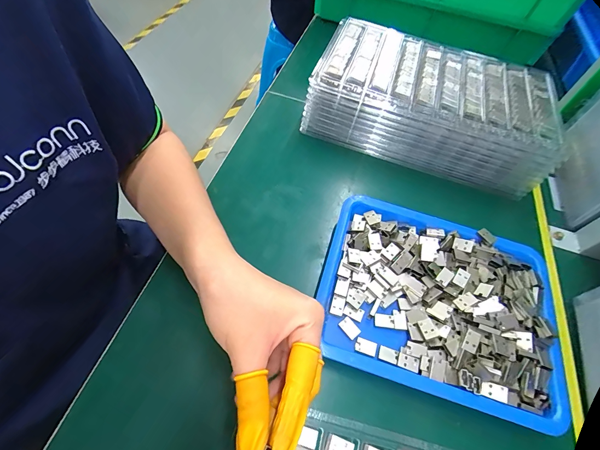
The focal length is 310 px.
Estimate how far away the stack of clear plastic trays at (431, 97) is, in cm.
42.4
